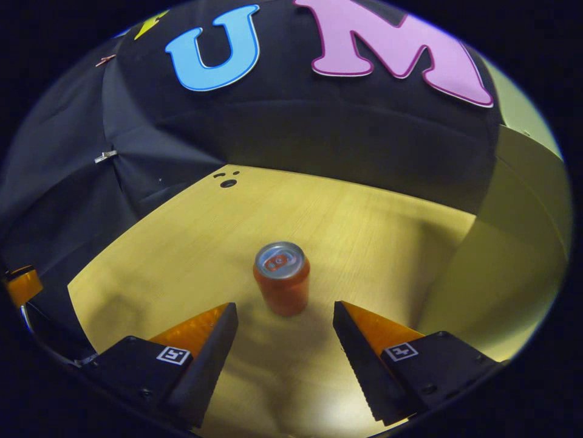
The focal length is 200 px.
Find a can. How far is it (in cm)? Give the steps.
Position in the image: (280, 268)
Endpoints: (255, 278), (308, 278)
Span in the image = 308 - 255 = 53 px
Physical span: about 5.3 cm
Depth = focal length * physical span / span in the image = 200 * 5.3 / 53 = 20.0 cm
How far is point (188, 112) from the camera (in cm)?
45.8
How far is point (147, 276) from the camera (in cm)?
32.4
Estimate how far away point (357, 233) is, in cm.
35.8
